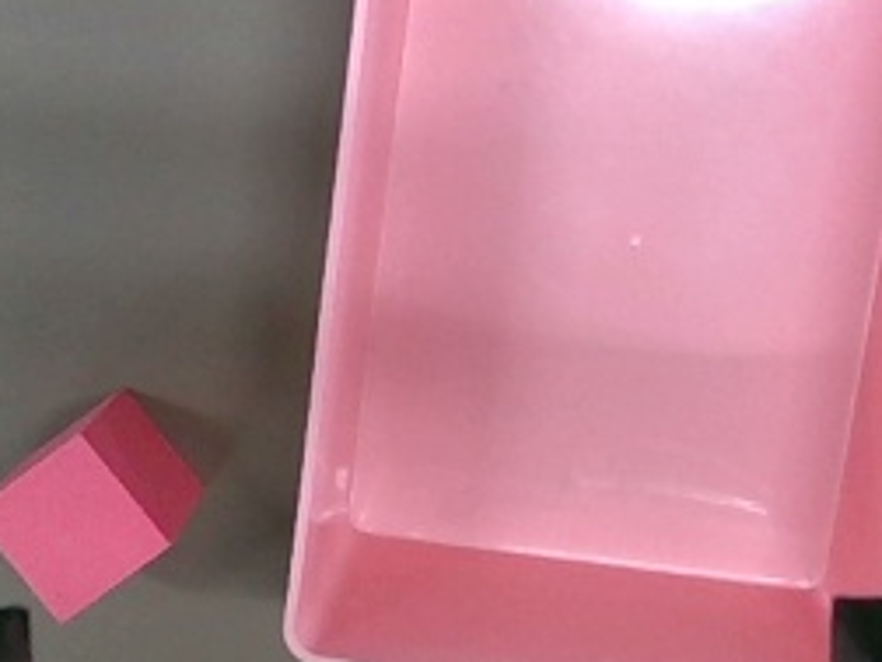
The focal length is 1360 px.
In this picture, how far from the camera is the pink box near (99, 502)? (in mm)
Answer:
553
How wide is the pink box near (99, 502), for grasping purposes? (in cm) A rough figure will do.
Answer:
8
